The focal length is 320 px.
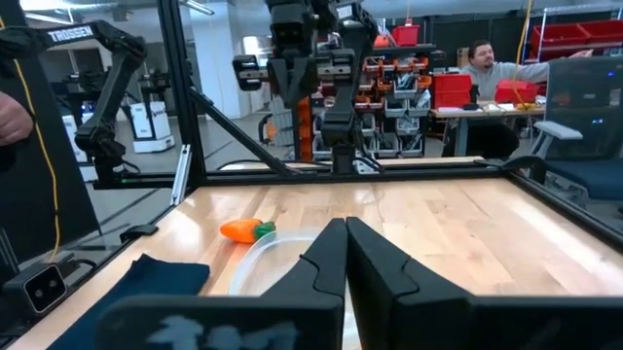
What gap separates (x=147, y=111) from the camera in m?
4.06

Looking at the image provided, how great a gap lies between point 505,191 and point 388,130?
2.17 m

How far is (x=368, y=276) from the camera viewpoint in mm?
72

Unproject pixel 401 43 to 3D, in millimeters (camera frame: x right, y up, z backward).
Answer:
(723, 1084, -2533)

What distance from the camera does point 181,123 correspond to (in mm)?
747

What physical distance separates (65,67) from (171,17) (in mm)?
4106

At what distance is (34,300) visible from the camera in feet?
1.20

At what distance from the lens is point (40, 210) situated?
204.3 cm

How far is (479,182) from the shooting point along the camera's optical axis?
749 mm

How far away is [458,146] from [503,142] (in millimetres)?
395

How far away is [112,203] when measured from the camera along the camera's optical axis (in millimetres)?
2945

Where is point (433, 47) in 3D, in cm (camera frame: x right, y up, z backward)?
(96.0, 102.7, -247.0)

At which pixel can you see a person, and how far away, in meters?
(487, 62), 2.636 meters

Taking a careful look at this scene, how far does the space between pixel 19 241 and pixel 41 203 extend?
25.6cm

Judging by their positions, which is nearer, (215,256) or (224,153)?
(215,256)

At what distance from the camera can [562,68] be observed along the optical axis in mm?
2175

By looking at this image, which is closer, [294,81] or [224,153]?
[294,81]

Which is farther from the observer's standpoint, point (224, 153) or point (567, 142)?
point (224, 153)
